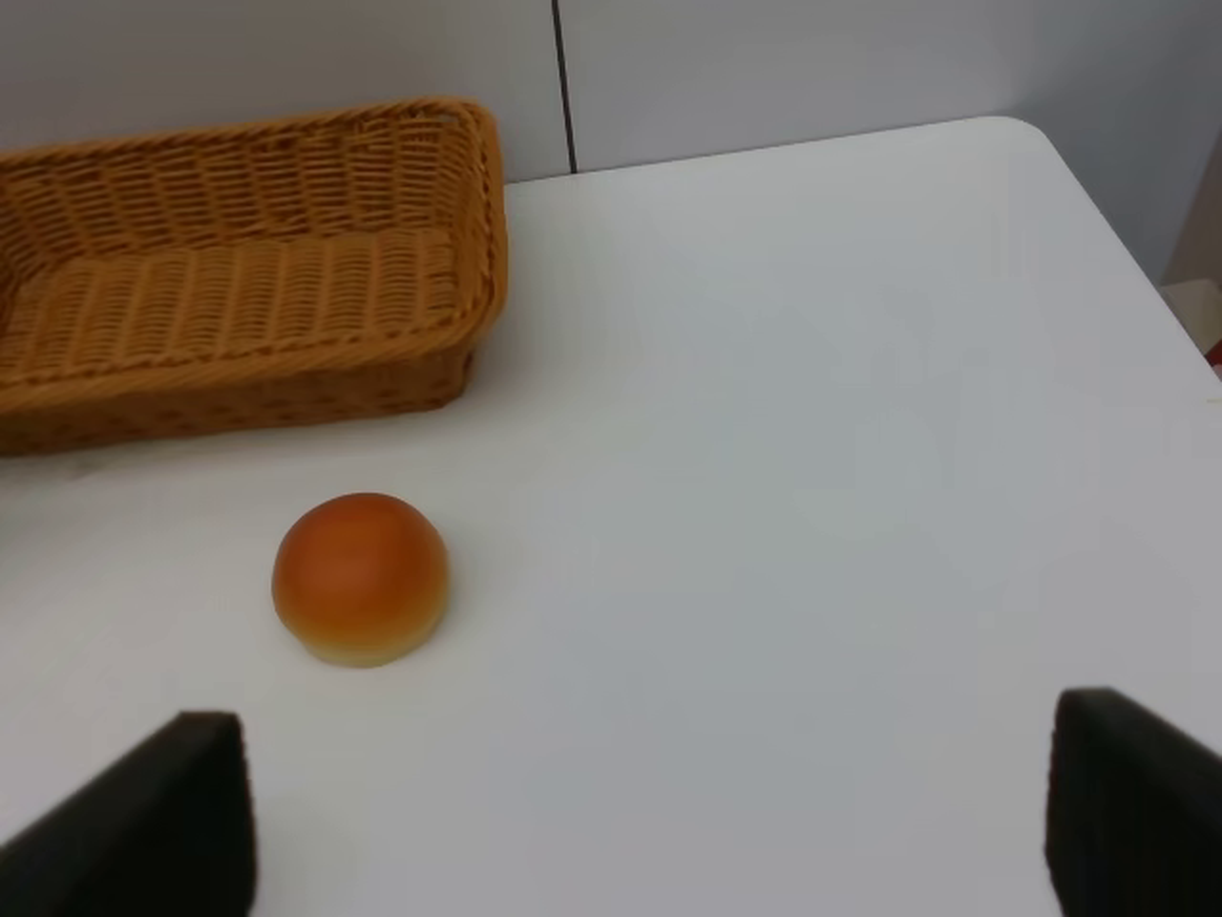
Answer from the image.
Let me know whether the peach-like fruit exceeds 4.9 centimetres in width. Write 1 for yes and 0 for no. 1
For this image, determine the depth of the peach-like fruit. 42.2 centimetres
